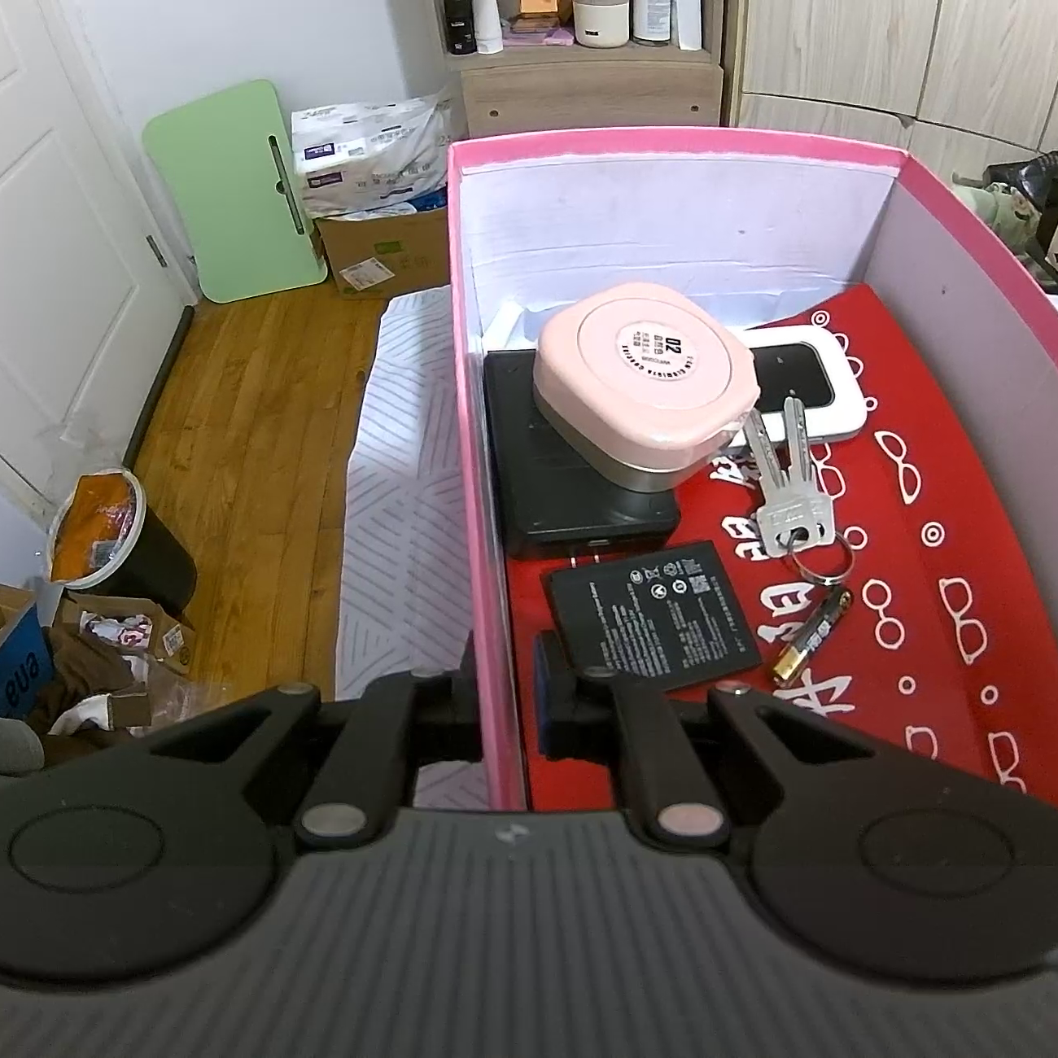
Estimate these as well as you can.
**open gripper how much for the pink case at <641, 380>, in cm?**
7.4 centimetres.

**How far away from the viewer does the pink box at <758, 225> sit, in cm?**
23.8 centimetres.

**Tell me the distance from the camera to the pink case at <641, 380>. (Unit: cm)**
20.1 centimetres.

